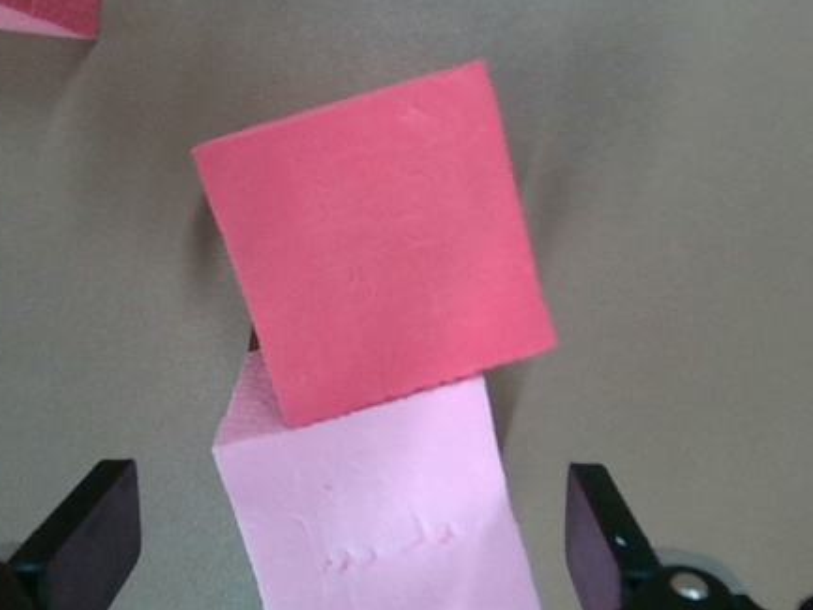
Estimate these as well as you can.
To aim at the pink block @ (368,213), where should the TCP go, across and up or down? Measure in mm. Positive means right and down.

+5, -67

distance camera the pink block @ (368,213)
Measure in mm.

145

